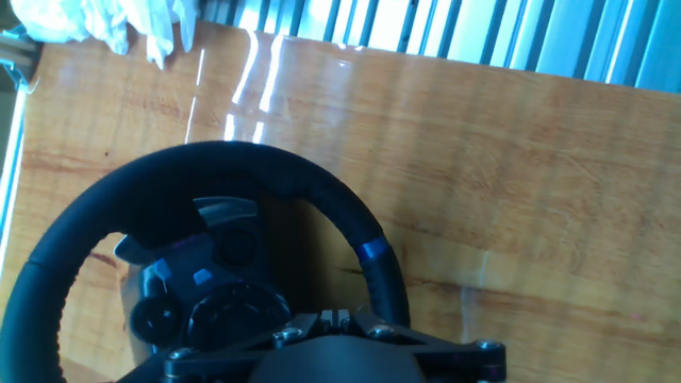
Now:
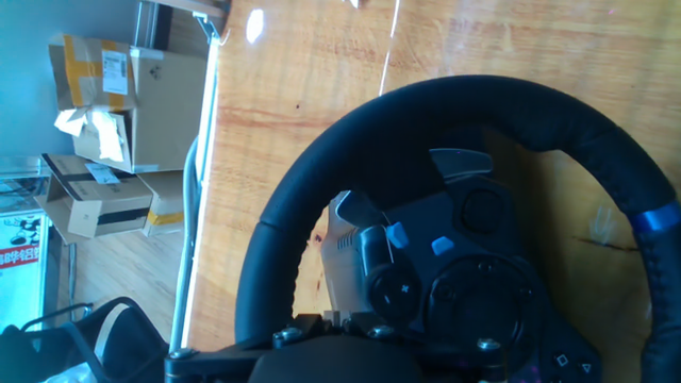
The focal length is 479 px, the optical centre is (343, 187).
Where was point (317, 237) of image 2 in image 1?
[124, 280]
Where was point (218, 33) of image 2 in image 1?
[27, 80]
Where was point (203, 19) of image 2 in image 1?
[10, 67]
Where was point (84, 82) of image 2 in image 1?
out of view
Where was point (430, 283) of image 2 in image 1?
[191, 308]
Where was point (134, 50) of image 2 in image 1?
out of view
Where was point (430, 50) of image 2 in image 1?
[227, 112]
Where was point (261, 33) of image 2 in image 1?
[72, 84]
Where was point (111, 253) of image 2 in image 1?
out of view
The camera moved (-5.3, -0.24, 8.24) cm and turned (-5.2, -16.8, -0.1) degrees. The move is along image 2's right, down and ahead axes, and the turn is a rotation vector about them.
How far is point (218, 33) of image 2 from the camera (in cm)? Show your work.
Match in image 1: (27, 80)
Lens distortion: small
Corrected for the turn = (27, 80) rotated by (5.2, 16.8, 0.1) degrees = (196, 50)
Shift in x = 196 - 218 = -22 px
Pixels from centre = 196 - 343 = -147 px
Depth = (focal length * move right - pixels from centre * move ahead) / shift = (479 * (-5.3) - (-147) * 8.24) / (-22) = (-2538.7 - (-1211.28)) / (-22) = -1327.42 / (-22) = 60.3 cm
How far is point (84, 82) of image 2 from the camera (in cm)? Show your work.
Match in image 1: out of view, so can't triangulate
Depth ~ 139.4 cm
